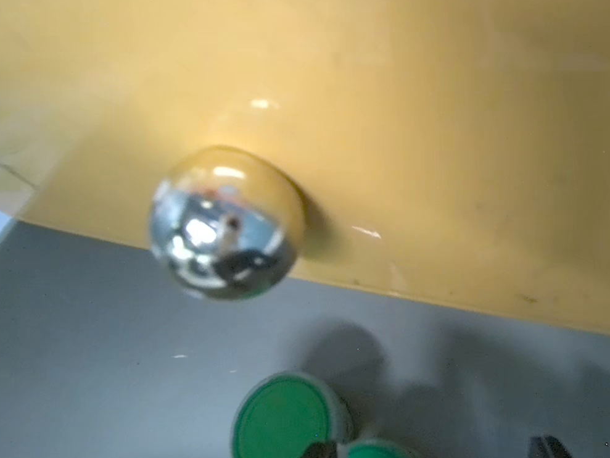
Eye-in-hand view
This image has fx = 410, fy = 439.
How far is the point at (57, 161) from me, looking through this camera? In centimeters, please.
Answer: ~9 centimeters
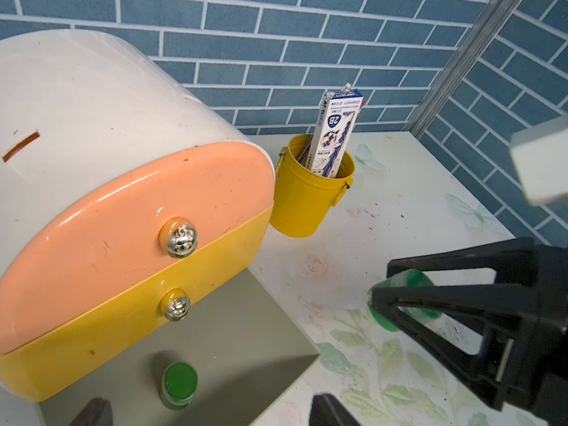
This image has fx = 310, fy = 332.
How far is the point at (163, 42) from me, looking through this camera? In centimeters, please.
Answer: ~47 centimeters
